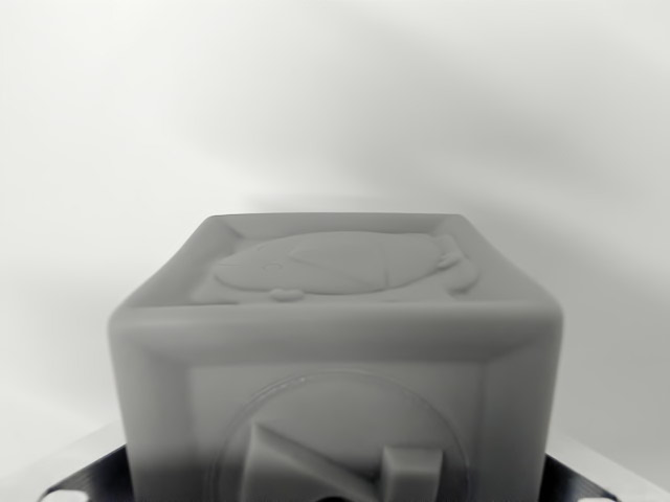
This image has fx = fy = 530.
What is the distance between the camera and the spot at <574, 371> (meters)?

0.152

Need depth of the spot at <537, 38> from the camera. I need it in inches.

5.0

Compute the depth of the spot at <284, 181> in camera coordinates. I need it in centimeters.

13.8

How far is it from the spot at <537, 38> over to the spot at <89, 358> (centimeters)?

14.6

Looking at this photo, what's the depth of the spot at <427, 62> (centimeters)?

13.0

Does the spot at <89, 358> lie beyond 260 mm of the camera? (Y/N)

N

